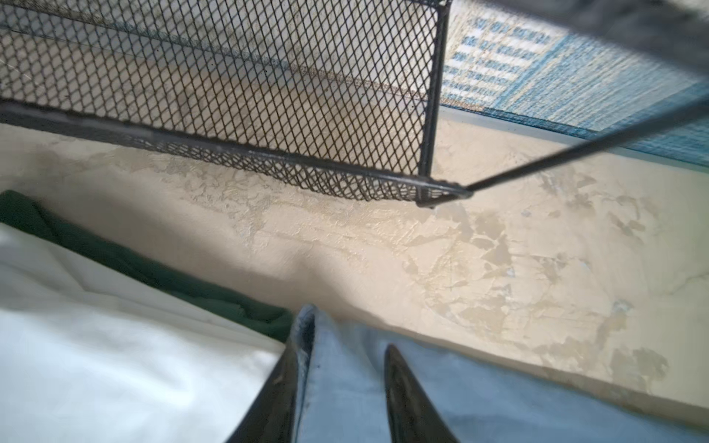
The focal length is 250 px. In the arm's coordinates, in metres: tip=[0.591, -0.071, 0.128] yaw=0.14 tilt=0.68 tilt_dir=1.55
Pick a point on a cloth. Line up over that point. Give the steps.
Cloth: pixel (124, 365)
Going straight down, the gripper lands at: (321, 312)
Error right in the image ≈ -0.100 m
Error up in the image ≈ -0.012 m
Image right, in the arm's axes = (cos(yaw), sin(yaw)) = (cos(0.14), sin(0.14)) = (0.990, 0.140)
Image up, in the arm's axes = (-sin(yaw), cos(yaw)) = (-0.140, 0.990)
Move = error right × image right + error up × image up = -0.100 × (0.990, 0.140) + (-0.012) × (-0.140, 0.990) = (-0.097, -0.026) m
Goal = tip + move = (0.591, -0.071) + (-0.097, -0.026) = (0.494, -0.097) m
Distance to move = √((-0.097)² + (-0.026)²) = 0.100 m
Lined up before moving (within 0.02 m)? 0.100 ≥ 0.02, so no
